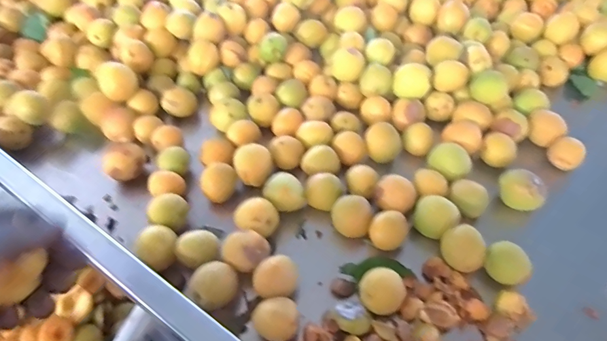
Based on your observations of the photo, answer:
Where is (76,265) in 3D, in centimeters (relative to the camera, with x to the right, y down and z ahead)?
(-16.5, 6.9, 29.8)

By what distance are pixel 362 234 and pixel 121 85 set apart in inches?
14.56

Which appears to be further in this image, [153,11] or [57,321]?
[153,11]

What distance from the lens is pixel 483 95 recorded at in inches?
21.07

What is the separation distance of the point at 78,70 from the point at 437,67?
512mm

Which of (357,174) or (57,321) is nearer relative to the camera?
(357,174)

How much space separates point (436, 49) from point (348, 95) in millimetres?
138

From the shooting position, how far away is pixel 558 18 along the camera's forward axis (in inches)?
24.68

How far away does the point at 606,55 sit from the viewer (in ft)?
1.965

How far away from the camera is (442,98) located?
541 millimetres

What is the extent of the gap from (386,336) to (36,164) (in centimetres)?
50.4

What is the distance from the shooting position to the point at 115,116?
53.0cm

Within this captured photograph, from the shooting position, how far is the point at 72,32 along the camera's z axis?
0.658m

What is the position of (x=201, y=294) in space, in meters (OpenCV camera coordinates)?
(-0.092, 0.113, 0.373)

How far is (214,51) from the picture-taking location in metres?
0.601

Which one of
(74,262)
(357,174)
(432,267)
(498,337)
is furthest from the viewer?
(357,174)

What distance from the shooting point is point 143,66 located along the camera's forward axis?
0.587 m

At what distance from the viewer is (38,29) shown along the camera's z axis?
0.696 meters

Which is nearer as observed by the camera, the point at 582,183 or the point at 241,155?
the point at 241,155

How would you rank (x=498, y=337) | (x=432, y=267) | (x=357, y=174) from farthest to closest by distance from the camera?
(x=357, y=174) → (x=432, y=267) → (x=498, y=337)

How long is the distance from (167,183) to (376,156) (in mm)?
250

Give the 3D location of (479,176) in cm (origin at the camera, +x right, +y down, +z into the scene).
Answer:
(22.2, 0.8, 51.9)

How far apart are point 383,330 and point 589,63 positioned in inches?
20.79
